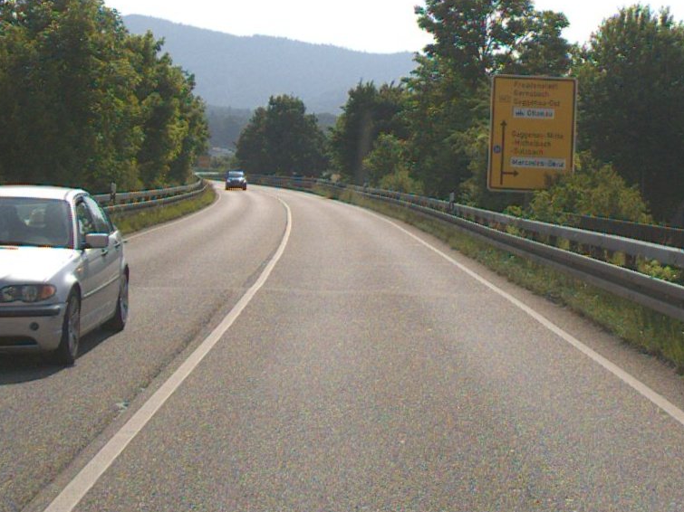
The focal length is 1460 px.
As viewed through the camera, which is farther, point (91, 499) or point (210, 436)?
point (210, 436)

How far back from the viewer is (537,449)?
848 centimetres

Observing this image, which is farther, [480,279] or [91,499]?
[480,279]

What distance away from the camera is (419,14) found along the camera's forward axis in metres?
60.9

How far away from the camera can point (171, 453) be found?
27.3 ft

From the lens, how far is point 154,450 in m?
8.44

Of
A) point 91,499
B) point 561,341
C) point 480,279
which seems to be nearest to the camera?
point 91,499

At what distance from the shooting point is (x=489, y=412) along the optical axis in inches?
387

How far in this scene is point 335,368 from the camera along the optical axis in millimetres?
12088

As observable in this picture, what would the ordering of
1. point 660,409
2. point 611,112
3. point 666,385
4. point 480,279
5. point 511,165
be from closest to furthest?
1. point 660,409
2. point 666,385
3. point 480,279
4. point 511,165
5. point 611,112

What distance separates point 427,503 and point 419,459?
1.18m

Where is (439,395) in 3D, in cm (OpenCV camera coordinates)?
(70, 96, 1057)

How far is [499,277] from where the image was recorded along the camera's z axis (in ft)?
80.3

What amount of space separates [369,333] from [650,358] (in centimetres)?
310

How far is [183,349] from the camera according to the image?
1339 cm

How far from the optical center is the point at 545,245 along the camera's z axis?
69.5ft

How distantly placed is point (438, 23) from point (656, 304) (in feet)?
148

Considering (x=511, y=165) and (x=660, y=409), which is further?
(x=511, y=165)

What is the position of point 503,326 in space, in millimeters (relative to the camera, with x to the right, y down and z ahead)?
(1764, 730, 15973)

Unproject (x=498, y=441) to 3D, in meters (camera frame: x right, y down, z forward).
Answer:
(0.94, 1.06, 8.77)

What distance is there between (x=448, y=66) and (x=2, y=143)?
26.9 meters

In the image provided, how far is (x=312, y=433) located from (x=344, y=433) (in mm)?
203

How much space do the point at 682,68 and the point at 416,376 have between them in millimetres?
59833
